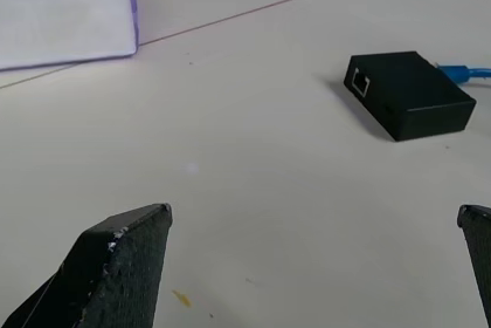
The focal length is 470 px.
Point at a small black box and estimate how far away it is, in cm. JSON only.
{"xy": [407, 94], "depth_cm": 23.0}
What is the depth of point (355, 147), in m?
0.22
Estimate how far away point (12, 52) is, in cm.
22.6
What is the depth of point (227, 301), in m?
0.15
